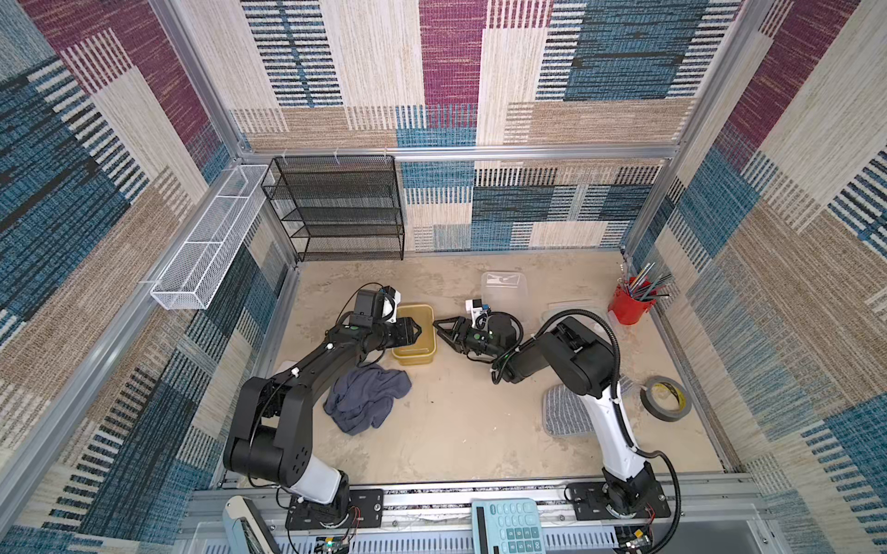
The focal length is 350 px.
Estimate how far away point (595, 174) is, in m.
1.049
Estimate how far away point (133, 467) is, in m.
0.633
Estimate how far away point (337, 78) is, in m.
0.818
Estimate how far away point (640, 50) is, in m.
0.783
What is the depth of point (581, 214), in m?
1.163
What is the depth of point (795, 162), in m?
0.657
